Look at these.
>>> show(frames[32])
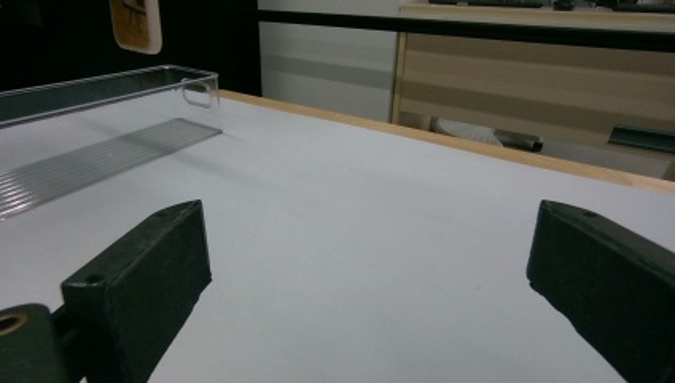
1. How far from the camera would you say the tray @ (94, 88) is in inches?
About 15.0 inches
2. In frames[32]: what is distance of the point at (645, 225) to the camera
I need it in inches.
About 11.1 inches
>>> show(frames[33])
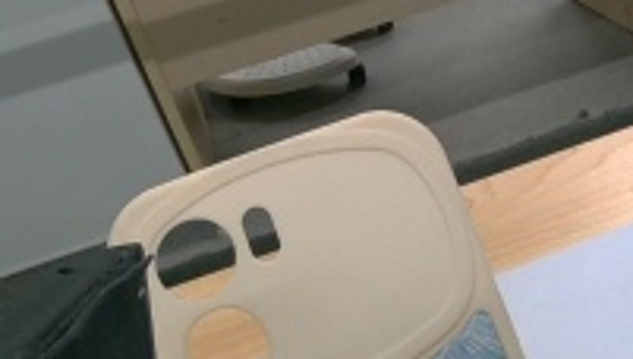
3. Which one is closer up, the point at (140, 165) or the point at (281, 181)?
The point at (281, 181)
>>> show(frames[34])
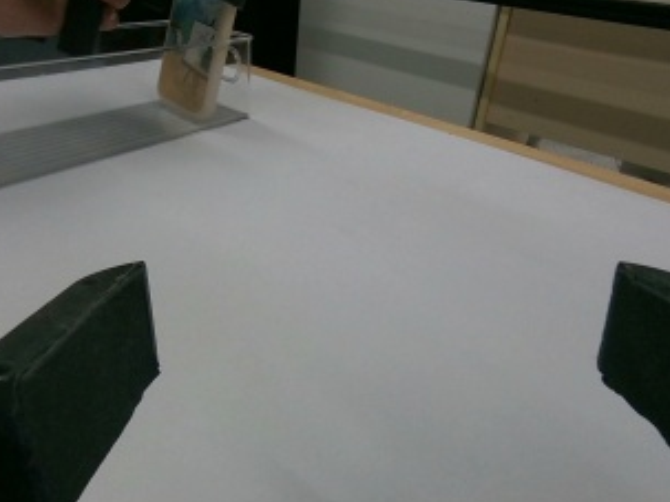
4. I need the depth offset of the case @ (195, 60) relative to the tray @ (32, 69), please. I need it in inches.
About 3.6 inches
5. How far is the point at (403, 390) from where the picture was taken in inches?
About 7.7 inches
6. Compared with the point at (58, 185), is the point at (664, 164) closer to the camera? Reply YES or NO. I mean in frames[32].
NO
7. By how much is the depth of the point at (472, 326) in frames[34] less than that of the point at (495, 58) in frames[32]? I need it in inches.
41.0 inches
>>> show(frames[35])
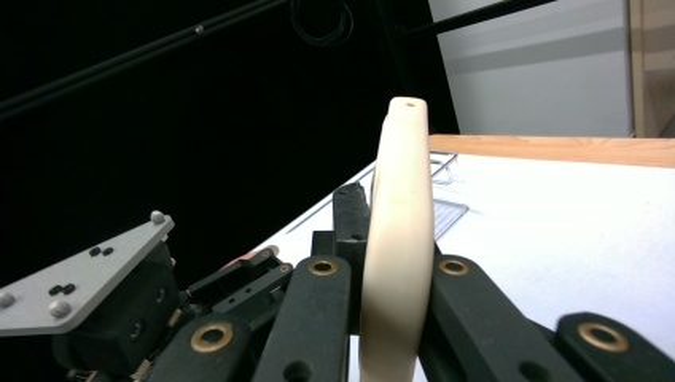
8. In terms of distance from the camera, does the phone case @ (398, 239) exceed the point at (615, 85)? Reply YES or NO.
NO
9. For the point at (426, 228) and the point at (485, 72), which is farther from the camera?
The point at (485, 72)
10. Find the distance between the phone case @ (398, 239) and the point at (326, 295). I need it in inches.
About 0.8 inches
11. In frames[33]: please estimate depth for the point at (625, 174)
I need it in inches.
About 14.1 inches
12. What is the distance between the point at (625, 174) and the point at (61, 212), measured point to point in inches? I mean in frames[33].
About 47.9 inches
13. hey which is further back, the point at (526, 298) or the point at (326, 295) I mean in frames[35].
The point at (526, 298)
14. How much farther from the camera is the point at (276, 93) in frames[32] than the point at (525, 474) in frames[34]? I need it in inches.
64.8 inches
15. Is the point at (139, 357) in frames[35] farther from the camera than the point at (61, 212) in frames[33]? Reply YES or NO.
NO
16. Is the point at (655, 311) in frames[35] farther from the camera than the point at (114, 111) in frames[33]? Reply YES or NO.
NO
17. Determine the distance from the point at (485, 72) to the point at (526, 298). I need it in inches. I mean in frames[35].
About 58.7 inches
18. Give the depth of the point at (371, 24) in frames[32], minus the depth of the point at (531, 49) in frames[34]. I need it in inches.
-8.2 inches
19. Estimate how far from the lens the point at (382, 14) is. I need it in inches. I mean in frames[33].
About 54.2 inches
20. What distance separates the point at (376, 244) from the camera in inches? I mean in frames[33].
About 6.1 inches
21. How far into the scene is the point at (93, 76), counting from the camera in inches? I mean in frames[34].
About 13.3 inches
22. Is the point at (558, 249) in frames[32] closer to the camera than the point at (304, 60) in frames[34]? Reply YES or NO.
YES
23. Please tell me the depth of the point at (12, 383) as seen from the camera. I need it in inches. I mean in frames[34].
About 2.2 inches
